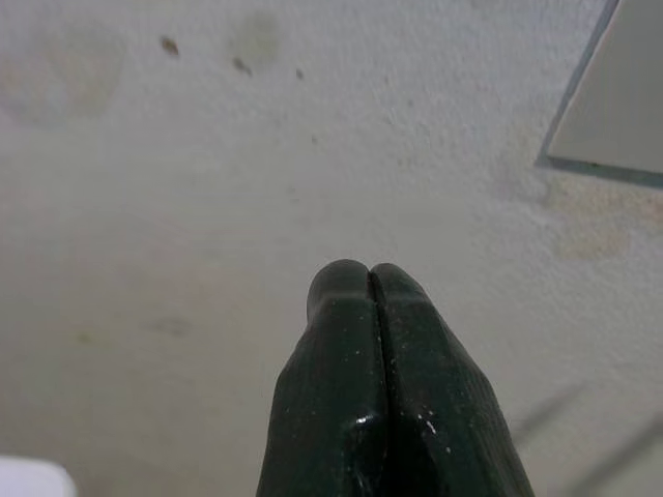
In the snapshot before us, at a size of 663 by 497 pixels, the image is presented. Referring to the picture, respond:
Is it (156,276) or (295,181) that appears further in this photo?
(156,276)

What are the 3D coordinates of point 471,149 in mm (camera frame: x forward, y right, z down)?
(206, 67, -48)

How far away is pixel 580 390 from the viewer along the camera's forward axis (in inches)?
11.12

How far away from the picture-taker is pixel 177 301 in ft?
0.95

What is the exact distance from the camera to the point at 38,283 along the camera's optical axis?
0.29 metres

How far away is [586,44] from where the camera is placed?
0.575 feet

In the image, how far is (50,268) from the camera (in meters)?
0.28

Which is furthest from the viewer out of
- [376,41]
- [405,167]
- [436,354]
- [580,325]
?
[580,325]

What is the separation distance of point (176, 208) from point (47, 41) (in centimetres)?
10.0

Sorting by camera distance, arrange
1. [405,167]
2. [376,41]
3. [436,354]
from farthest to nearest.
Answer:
[405,167] > [376,41] > [436,354]

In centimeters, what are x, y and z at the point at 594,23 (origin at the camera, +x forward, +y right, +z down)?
(17.1, 10.5, -9.1)

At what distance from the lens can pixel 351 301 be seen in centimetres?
7.6

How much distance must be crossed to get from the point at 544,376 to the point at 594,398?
0.134ft

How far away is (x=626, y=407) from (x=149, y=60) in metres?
0.36

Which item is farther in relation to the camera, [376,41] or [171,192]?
[171,192]

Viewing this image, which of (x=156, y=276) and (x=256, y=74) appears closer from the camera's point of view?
(x=256, y=74)

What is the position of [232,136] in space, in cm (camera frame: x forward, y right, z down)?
(21.9, -5.3, -5.8)

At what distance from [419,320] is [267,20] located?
0.555ft

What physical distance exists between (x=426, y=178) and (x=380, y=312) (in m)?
0.15

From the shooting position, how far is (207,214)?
0.25m

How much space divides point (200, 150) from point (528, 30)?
0.544 ft

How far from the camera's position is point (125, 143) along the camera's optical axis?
228mm

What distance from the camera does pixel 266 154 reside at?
8.74 inches
